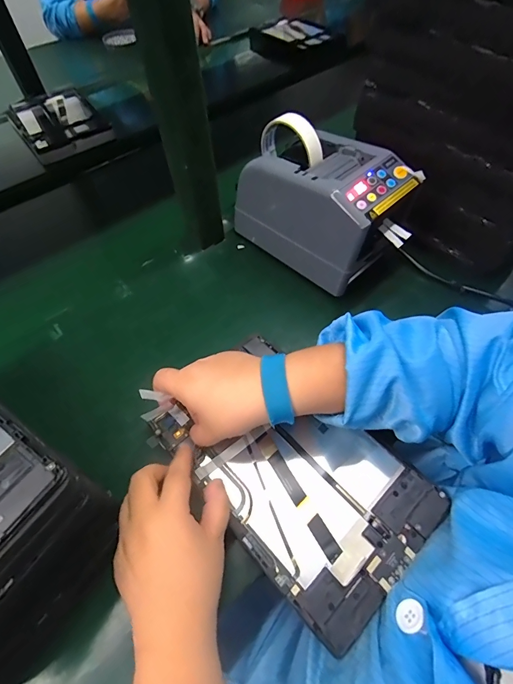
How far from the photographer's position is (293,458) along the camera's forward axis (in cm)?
32.5

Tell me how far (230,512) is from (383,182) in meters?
0.353

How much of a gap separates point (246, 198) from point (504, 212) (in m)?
0.297

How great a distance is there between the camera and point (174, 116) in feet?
1.222

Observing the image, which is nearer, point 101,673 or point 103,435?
point 101,673

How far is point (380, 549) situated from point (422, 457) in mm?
208

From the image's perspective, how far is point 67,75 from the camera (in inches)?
50.46

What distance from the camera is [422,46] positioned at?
37.4 cm

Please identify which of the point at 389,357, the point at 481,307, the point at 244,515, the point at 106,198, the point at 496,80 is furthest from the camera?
the point at 106,198

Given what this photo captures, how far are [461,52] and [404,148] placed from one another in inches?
3.89

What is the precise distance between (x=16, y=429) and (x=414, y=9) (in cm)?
52.3

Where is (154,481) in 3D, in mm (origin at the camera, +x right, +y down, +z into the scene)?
(-83, 114, 293)

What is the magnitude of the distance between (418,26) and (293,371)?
1.252ft

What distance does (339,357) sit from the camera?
0.282 metres

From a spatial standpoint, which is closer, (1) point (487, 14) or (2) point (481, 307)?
(1) point (487, 14)

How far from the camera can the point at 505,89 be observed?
33.7 cm

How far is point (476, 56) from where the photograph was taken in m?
0.342

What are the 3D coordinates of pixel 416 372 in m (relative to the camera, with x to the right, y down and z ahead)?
(0.122, 0.023, 0.273)

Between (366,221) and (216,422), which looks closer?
(216,422)

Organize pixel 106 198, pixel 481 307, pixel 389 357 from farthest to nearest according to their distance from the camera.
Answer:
pixel 106 198
pixel 481 307
pixel 389 357

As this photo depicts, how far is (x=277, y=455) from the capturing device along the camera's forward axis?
328 millimetres

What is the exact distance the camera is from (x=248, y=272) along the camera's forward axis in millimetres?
495

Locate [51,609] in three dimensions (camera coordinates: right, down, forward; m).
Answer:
(-0.159, 0.208, 0.280)
